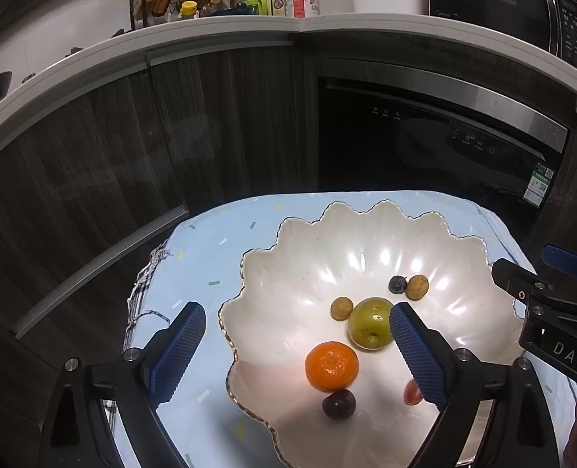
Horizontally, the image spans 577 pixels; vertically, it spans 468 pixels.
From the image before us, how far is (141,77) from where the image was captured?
303mm

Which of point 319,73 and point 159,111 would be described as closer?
point 159,111

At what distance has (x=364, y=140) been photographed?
542 millimetres

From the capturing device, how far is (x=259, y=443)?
5.77 inches

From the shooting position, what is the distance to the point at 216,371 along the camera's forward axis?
19.9 cm

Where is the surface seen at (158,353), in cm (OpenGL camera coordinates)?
(-4.6, -4.2, -7.0)

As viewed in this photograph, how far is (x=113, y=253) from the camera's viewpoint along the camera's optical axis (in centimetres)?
41.9

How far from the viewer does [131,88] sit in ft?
0.99

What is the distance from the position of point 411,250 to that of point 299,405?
0.679 ft

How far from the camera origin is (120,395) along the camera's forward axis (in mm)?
47

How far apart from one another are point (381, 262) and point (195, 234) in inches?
10.27

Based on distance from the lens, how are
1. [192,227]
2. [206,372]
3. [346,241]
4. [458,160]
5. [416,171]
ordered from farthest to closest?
[416,171]
[458,160]
[192,227]
[346,241]
[206,372]

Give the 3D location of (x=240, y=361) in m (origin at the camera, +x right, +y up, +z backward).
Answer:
(-0.035, -0.093, -0.158)

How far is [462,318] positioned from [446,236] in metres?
0.10

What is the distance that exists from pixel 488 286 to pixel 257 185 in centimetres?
56.6

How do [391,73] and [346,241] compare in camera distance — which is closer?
[346,241]

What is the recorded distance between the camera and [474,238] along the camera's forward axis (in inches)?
8.51

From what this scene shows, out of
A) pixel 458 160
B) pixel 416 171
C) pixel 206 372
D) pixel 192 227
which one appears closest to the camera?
pixel 206 372

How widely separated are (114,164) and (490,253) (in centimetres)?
64.1

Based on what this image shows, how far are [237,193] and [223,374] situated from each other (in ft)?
1.55

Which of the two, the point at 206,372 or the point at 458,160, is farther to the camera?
the point at 458,160

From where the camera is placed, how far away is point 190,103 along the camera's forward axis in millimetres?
399

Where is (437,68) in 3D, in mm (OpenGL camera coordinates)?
(274, 314, -313)
